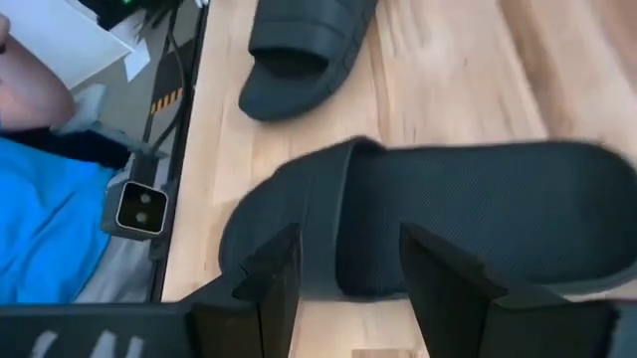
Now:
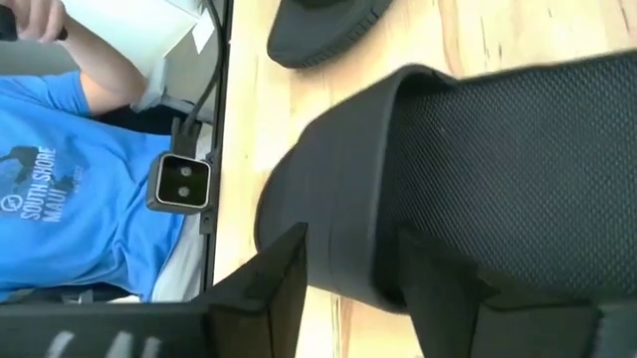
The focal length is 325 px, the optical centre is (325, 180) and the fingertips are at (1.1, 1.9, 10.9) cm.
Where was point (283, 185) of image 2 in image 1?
[251, 212]
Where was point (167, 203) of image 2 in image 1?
[126, 227]
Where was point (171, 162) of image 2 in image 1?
[132, 189]
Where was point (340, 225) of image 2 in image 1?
[308, 243]
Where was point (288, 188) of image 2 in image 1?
[257, 214]
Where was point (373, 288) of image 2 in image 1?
[340, 291]
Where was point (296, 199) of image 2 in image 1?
[268, 224]
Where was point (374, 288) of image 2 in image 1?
[341, 291]
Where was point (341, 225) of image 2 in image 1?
[309, 243]
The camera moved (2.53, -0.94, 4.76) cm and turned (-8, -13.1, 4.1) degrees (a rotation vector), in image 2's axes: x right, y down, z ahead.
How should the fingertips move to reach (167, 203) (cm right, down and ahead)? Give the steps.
Same point in image 1: (126, 227)
Lens distortion: small
With the camera's turn undone = (126, 227) rotated by (8, 13.1, -4.1) degrees = (220, 189)
Parallax in x = 220 - 167 = 53 px
Pixels from centre = 220 - 325 = -105 px
Depth = (focal length * move right - pixels from centre * move ahead) / parallax = (325 * 2.53 - (-105) * 4.76) / 53 = (822.25 - (-499.8)) / 53 = 1322.05 / 53 = 24.9 cm
Right of the camera = (x - centre x) * depth / focal length = (167 - 325) * 24.9 / 325 = -12.1 cm
Down from the camera = (y - centre y) * depth / focal length = (203 - 180) * 24.9 / 325 = 1.8 cm
Offset = (right, down, depth) - fingertips = (-12.1, 1.8, 24.9) - (1.1, 1.9, 10.9) = (-13.2, -0.1, 14.0) cm
Between the fingers? no
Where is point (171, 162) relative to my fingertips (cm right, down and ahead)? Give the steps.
Same point in image 1: (132, 189)
Lens distortion: small
With the camera's turn undone = (132, 189) rotated by (8, 13.1, -4.1) degrees = (221, 155)
Parallax in x = 221 - 171 = 50 px
Pixels from centre = 221 - 325 = -104 px
Depth = (focal length * move right - pixels from centre * move ahead) / parallax = (325 * 2.53 - (-104) * 4.76) / 50 = (822.25 - (-495.04)) / 50 = 1317.29 / 50 = 26.3 cm
Right of the camera = (x - centre x) * depth / focal length = (171 - 325) * 26.3 / 325 = -12.5 cm
Down from the camera = (y - centre y) * depth / focal length = (162 - 180) * 26.3 / 325 = -1.5 cm
Offset = (right, down, depth) - fingertips = (-12.5, -1.5, 26.3) - (1.1, 1.9, 10.9) = (-13.6, -3.4, 15.4) cm
Between the fingers? no
